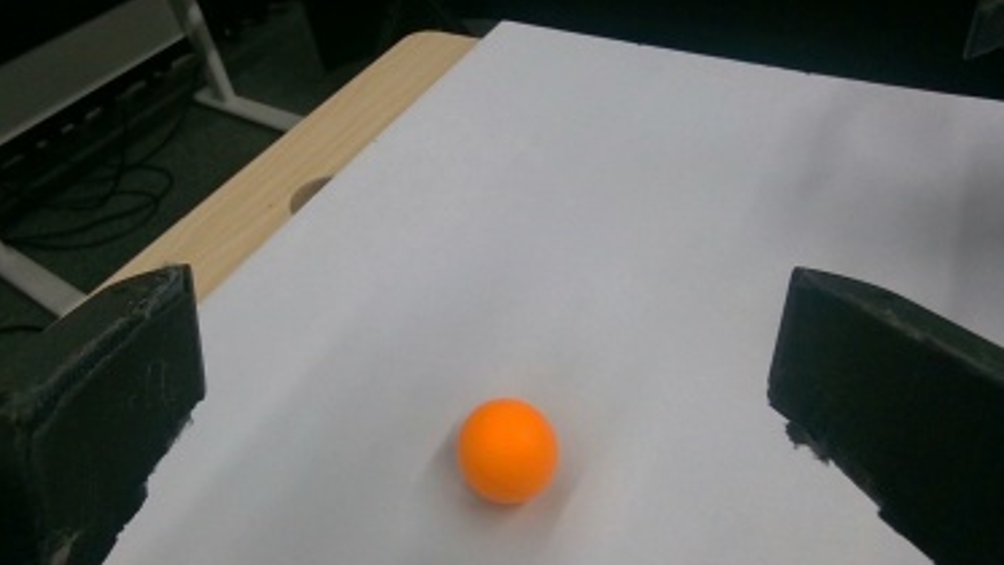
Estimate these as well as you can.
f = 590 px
The estimated width of the orange ball is 1.5 inches.
